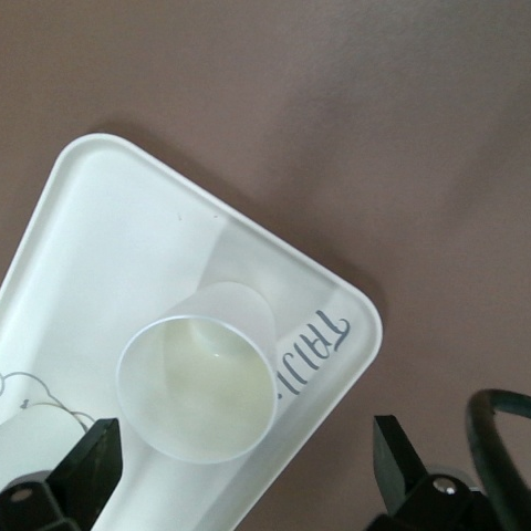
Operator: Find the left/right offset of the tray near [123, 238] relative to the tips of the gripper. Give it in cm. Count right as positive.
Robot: -8.2
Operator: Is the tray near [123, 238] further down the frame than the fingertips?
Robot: no
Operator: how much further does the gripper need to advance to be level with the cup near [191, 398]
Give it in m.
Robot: 0.068
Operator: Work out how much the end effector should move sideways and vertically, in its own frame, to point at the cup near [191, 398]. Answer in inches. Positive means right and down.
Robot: -1.3, 0.8
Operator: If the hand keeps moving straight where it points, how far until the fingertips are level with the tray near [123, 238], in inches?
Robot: 4.4
